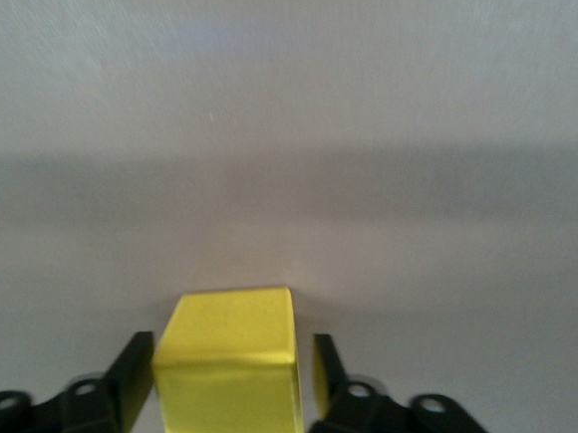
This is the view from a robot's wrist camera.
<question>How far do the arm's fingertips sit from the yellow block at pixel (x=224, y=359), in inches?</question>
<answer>roughly 1.3 inches</answer>
